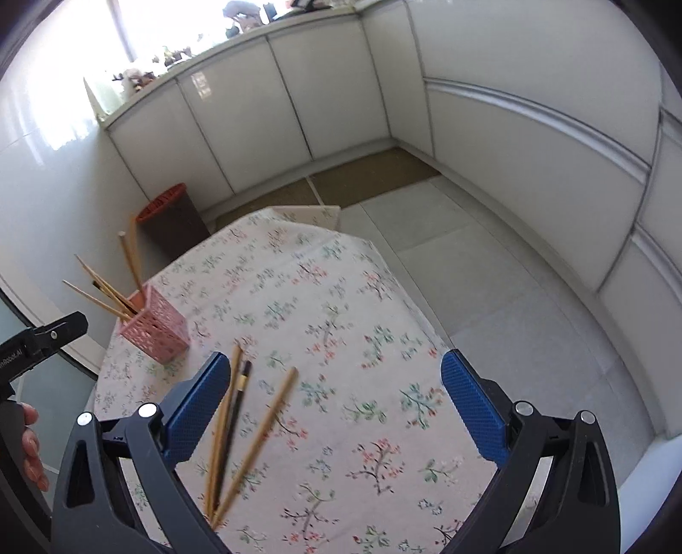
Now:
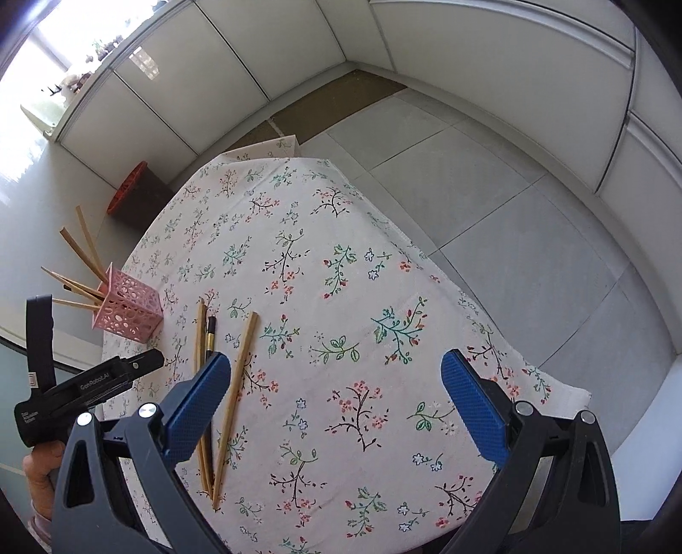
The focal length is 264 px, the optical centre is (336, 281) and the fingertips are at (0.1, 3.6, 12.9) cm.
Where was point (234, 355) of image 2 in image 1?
[267, 400]
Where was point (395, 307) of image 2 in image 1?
[421, 384]
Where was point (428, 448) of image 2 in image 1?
[432, 496]
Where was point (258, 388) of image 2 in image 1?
[287, 433]
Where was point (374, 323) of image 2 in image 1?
[402, 394]
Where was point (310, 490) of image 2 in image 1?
[322, 525]
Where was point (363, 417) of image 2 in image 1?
[382, 467]
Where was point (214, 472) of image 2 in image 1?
[220, 499]
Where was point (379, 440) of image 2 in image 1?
[392, 487]
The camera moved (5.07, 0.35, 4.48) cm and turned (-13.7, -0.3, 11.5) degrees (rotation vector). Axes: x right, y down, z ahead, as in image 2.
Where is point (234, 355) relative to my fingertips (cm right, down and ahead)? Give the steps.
Same point in image 1: (267, 400)
Lens distortion: too large to triangulate
Depth ≈ 25.4 cm
Right of the camera ≈ -10.7 cm
Down from the camera ≈ 7.7 cm
From the fingertips = (right, down, depth) - fingertips = (-10.7, 7.7, 25.4) - (0.1, 3.6, 12.9) = (-10.8, 4.1, 12.5) cm
Between the fingers? no
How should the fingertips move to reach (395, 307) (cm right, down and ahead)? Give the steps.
Same point in image 1: (421, 384)
Lens distortion: too large to triangulate
Depth ≈ 21.0 cm
Right of the camera = (x - centre x) * depth / focal length = (395 - 336) * 21.0 / 264 = 4.7 cm
Down from the camera = (y - centre y) * depth / focal length = (307 - 281) * 21.0 / 264 = 2.1 cm
From the fingertips = (right, down, depth) - fingertips = (4.7, 2.1, 21.0) - (0.1, 3.6, 12.9) = (4.6, -1.5, 8.1) cm
Between the fingers? no
